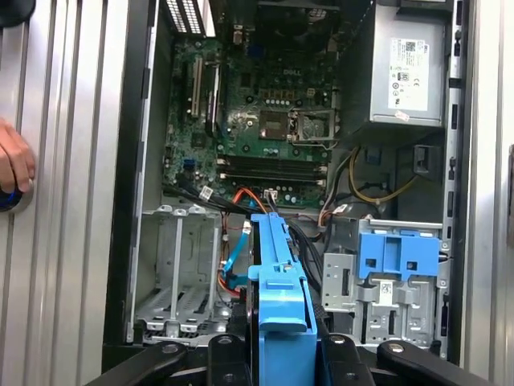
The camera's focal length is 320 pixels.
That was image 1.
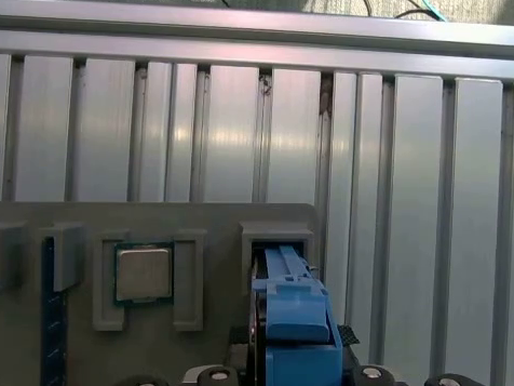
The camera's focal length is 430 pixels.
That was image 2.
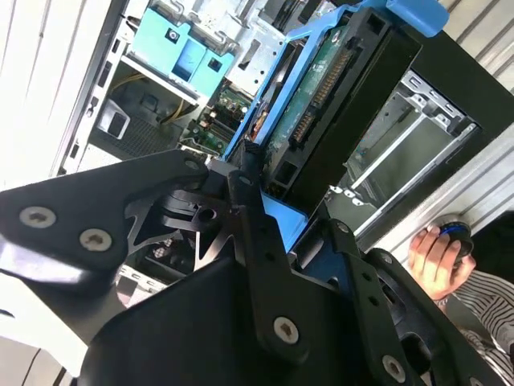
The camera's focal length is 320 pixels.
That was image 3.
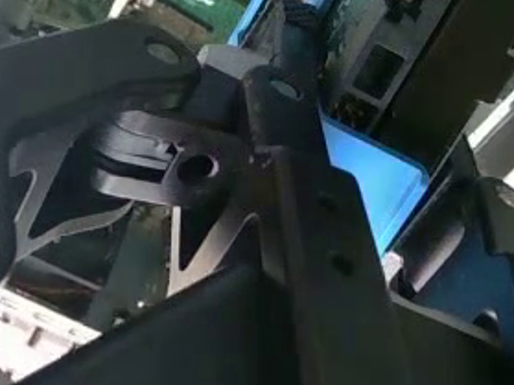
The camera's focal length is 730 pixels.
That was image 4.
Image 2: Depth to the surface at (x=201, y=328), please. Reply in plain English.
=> Roughly 256 millimetres from the viewpoint.
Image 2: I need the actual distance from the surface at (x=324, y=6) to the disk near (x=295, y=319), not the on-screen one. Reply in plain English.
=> Roughly 1134 millimetres in a straight line.
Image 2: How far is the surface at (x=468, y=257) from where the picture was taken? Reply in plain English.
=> 277 millimetres from the camera.
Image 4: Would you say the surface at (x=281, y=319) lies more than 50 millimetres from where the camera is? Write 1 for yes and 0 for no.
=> 1
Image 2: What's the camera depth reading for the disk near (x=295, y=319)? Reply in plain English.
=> Approximately 124 millimetres.
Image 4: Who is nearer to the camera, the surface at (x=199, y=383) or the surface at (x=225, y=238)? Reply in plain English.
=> Going with the surface at (x=199, y=383).
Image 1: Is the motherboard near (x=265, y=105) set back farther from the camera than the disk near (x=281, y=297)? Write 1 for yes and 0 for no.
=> 1
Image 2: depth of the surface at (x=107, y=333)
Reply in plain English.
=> Close to 263 millimetres.
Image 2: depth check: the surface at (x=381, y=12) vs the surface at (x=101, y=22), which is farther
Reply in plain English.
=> That would be the surface at (x=381, y=12).
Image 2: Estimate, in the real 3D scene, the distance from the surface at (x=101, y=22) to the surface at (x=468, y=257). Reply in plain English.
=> That's roughly 282 millimetres.
